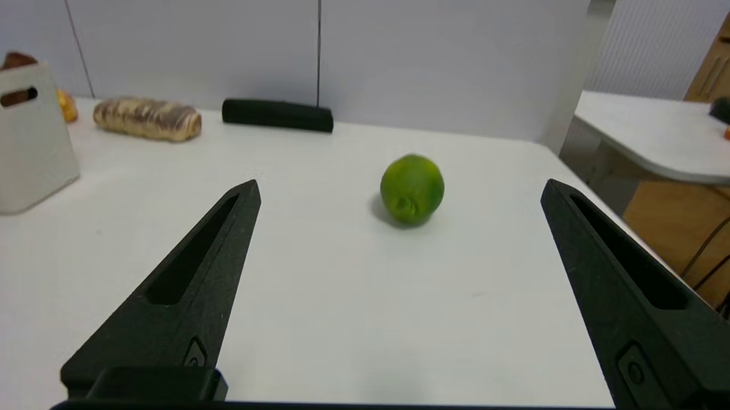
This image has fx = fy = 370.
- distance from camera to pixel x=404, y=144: 59.7 cm
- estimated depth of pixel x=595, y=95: 106.7 cm
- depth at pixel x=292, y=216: 38.7 cm
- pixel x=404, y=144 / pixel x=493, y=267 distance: 30.7 cm
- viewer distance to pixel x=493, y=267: 33.7 cm
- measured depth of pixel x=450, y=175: 50.5 cm
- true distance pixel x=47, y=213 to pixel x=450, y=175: 45.0 cm
